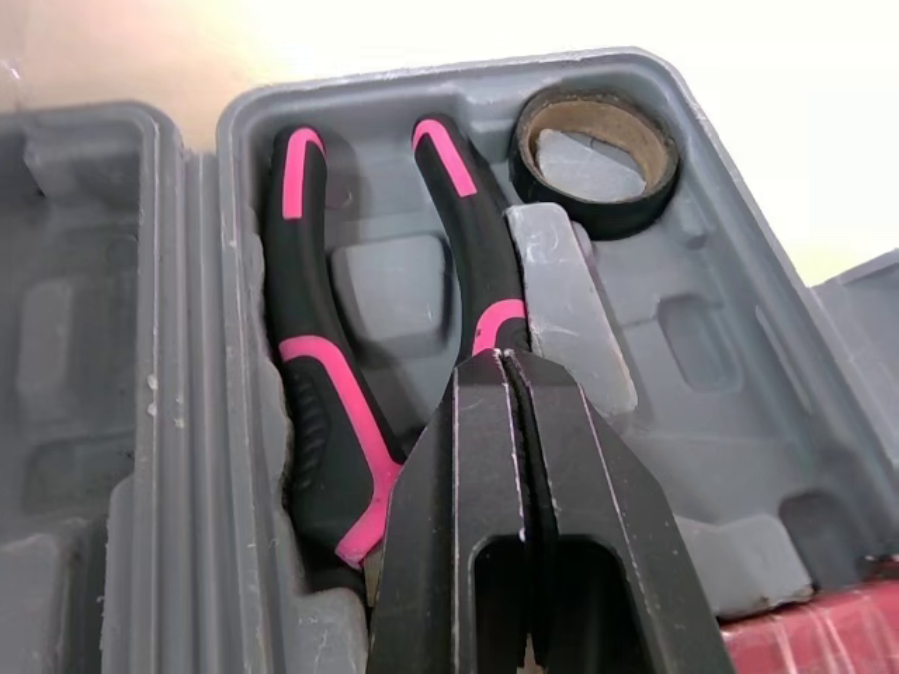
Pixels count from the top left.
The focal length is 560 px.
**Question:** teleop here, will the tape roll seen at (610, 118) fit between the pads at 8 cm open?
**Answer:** yep

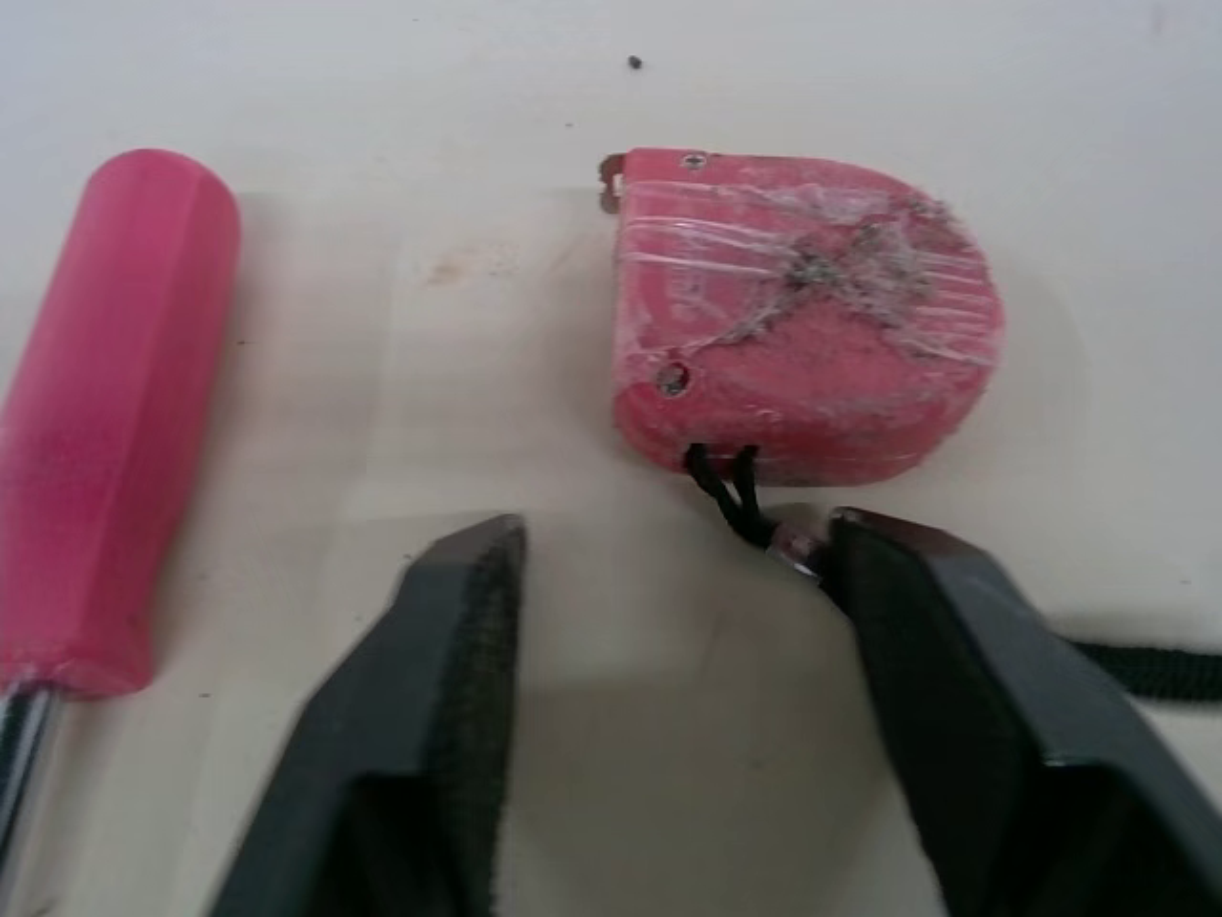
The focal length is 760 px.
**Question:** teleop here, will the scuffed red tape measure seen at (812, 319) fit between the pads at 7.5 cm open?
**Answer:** yep

